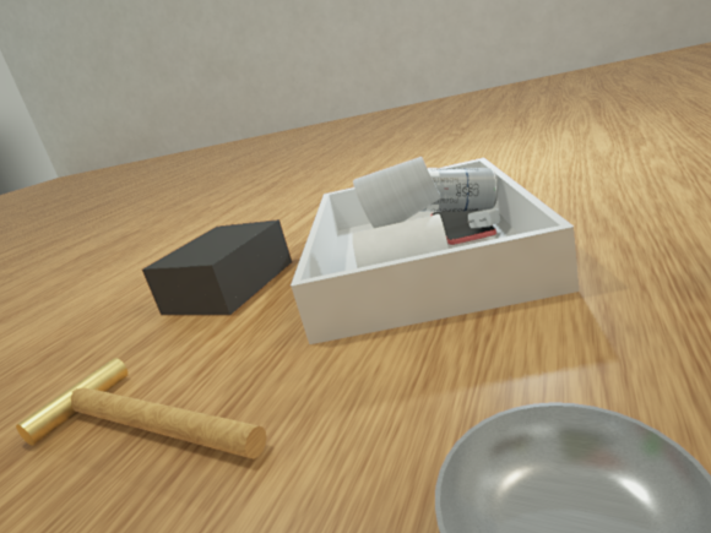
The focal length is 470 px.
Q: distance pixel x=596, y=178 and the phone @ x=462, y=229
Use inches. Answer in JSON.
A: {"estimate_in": 11.9}
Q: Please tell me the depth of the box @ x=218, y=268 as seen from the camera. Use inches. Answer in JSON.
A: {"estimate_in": 25.5}
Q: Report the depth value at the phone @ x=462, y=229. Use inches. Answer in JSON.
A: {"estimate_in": 28.5}
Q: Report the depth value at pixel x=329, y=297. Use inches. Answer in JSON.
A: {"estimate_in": 20.4}
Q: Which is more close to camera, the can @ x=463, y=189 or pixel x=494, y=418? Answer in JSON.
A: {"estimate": "pixel x=494, y=418"}
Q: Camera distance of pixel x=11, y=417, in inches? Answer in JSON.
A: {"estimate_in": 21.8}
